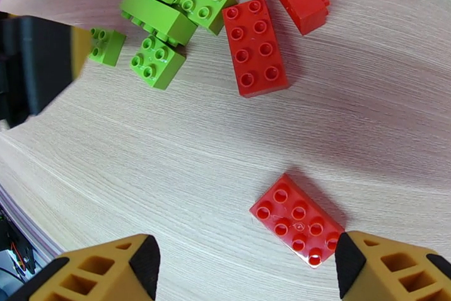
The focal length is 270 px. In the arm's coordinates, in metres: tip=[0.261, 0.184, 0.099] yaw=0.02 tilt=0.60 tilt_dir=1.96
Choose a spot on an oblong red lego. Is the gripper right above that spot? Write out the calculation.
Oblong red lego: pixel (296, 219)
Going straight down, the gripper lands at: (275, 204)
Offset right in the image ~ 0.015 m
Offset up in the image ~ -0.010 m
Image right, in the arm's axes = (cos(yaw), sin(yaw)) = (cos(0.02), sin(0.02)) = (1.000, 0.020)
Image up, in the arm's axes = (-sin(yaw), cos(yaw)) = (-0.020, 1.000)
Move = offset right * image right + offset up * image up = 0.015 * (1.000, 0.020) + (-0.010) * (-0.020, 1.000) = (0.015, -0.010) m
Goal = tip + move = (0.261, 0.184) + (0.015, -0.010) = (0.276, 0.174) m
Distance to move = sqrt(0.015**2 + (-0.010)**2) = 0.018 m
Lined up (within 0.02 m)? 0.018 < 0.02, so yes
